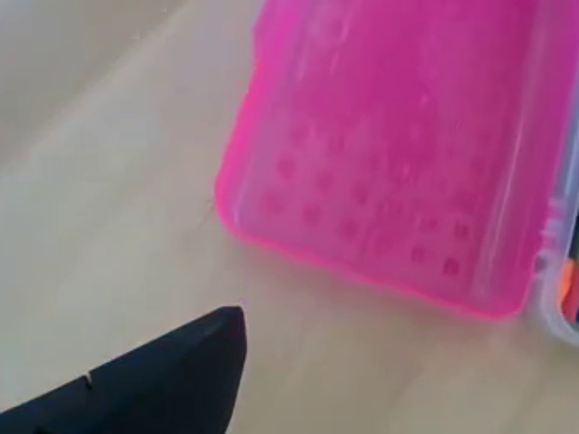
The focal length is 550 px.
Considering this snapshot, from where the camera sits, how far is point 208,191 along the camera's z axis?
9.90 inches

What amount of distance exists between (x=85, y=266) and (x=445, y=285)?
15.2 cm

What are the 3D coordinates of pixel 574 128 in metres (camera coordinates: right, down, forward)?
(0.126, -0.040, 0.229)

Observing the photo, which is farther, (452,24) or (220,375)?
(452,24)

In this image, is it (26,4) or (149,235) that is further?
(26,4)

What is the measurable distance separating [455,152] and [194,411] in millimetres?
201

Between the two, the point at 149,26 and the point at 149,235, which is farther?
the point at 149,26

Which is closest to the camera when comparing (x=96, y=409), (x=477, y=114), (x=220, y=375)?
(x=96, y=409)

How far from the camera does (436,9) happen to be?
270mm

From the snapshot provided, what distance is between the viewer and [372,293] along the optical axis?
24.3cm

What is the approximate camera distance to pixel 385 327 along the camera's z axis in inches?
9.43

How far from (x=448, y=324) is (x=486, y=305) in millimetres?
19

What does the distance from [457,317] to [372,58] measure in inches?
5.01

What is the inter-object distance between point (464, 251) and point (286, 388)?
0.326 ft

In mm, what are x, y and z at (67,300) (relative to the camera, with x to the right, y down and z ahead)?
(-87, 34, 239)

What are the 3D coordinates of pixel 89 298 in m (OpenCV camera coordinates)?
(-0.079, 0.033, 0.239)

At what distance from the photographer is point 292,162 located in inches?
9.53

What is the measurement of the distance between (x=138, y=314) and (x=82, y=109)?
0.300ft

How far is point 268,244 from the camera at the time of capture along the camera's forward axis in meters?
0.240

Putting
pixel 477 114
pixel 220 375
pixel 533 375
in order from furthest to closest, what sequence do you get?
pixel 477 114 > pixel 533 375 > pixel 220 375

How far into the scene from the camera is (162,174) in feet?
0.827

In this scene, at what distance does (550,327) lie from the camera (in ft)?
0.692

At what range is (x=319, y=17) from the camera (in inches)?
10.28
